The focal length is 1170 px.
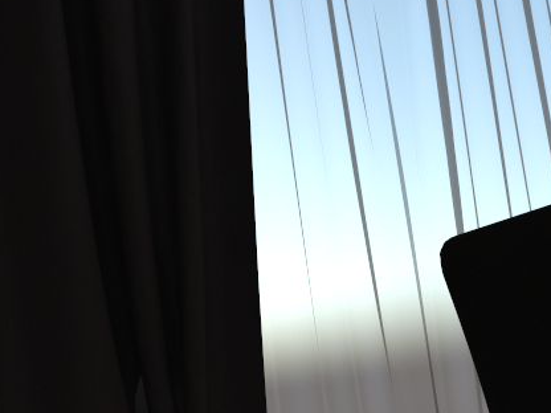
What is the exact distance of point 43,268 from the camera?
2957mm

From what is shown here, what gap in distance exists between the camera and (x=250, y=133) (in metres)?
3.57

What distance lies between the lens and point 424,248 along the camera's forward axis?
3.75 m

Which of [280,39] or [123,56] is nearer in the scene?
[123,56]

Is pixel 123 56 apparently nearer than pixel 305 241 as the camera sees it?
Yes

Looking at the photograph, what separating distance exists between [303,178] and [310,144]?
0.34 ft

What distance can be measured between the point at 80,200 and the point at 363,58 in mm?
1199

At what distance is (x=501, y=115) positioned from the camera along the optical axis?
13.3 feet

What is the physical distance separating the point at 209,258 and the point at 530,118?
4.79 ft

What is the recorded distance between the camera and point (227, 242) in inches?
129

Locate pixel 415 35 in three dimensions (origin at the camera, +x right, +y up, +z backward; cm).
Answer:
(48, 59, -394)

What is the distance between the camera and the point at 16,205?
2981 millimetres

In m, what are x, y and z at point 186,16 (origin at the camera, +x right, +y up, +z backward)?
(-0.24, 0.52, -3.23)

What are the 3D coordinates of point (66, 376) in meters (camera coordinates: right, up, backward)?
(-0.50, -0.41, -2.93)

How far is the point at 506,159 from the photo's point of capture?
4037 millimetres

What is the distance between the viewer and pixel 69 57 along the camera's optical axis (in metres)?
3.20

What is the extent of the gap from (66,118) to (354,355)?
1.16 m

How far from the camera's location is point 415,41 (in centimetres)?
394

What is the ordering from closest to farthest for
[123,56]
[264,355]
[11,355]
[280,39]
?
[11,355]
[123,56]
[264,355]
[280,39]

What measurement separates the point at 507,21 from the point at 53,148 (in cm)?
191

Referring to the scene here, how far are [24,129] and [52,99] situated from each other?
0.32ft

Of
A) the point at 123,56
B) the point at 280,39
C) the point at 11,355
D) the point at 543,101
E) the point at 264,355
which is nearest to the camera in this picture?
the point at 11,355
